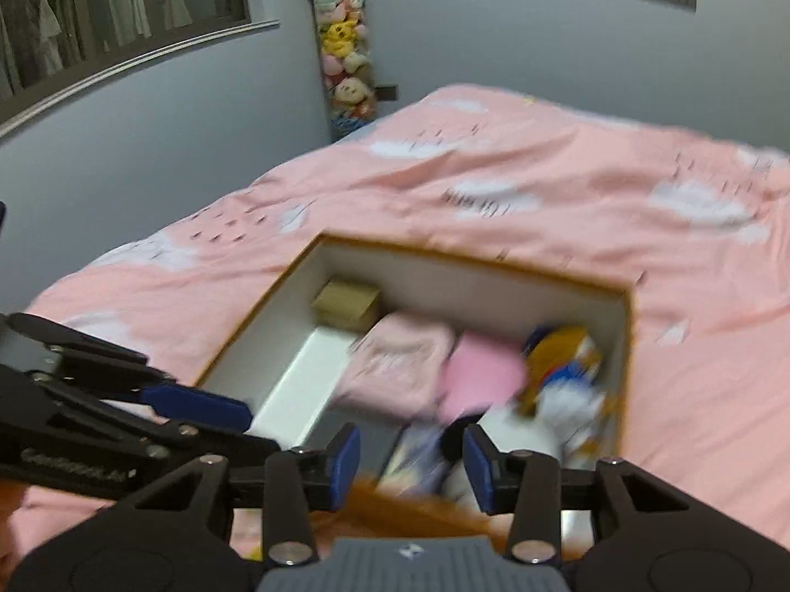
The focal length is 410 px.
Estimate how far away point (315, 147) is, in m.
2.09
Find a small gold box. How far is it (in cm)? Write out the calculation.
Position in the image: (344, 305)
Edge pixels: (316, 298), (379, 312)
Apparent size = √((379 − 316)² + (312 − 298)²) = 65 px
Actual size ≈ 6.7 cm
Distance from the camera = focal length × actual size ÷ apparent size = 410 × 6.7 ÷ 65 = 42.3 cm
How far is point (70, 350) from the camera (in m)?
0.15
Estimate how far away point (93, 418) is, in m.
0.11
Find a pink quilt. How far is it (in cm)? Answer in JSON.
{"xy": [738, 245], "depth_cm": 49.4}
